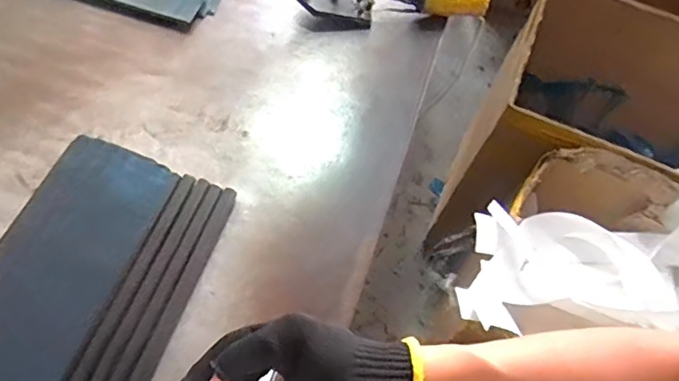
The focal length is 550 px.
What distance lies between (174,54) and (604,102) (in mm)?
1329

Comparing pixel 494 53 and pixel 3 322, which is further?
pixel 494 53

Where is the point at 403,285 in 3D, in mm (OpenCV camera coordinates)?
(170, 260, 1514)

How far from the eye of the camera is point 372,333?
1403mm

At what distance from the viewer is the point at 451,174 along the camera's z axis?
1.676 metres

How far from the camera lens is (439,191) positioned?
164.6 cm

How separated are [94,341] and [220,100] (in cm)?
33.7

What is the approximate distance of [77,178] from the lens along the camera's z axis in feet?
1.924

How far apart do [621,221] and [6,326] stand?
1.026 meters

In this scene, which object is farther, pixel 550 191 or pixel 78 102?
pixel 550 191

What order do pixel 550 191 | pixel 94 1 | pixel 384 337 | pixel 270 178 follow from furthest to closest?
pixel 384 337
pixel 550 191
pixel 94 1
pixel 270 178

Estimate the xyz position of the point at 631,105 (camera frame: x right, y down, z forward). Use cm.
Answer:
(80.7, -23.4, 163.1)

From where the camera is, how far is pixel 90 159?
1.964ft

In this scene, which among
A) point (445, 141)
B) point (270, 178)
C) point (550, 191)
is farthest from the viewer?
point (445, 141)

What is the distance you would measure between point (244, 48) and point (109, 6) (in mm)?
202

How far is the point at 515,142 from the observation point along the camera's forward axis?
1.118 metres

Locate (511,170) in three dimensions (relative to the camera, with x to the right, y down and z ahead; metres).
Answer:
(0.347, -0.038, 1.166)

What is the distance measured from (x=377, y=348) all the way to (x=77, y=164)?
1.340 ft

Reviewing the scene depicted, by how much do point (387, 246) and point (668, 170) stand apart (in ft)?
2.351

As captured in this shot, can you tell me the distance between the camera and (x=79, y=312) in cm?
52.0

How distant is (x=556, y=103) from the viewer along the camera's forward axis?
65.91 inches

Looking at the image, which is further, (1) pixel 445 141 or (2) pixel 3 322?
(1) pixel 445 141

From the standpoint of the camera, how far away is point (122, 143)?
2.133ft
